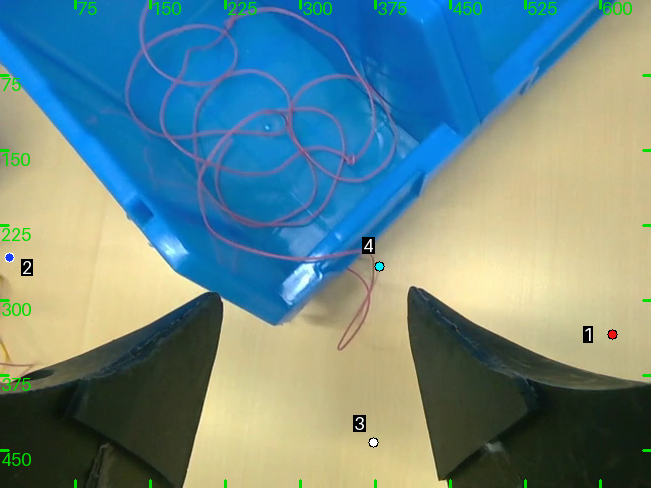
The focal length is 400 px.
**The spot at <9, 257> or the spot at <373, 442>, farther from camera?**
spot at <9, 257>

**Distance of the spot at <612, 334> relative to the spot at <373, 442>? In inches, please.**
6.2

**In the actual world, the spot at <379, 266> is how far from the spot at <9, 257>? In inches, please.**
11.4

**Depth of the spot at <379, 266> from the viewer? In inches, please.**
10.3

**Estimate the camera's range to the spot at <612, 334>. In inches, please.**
9.2

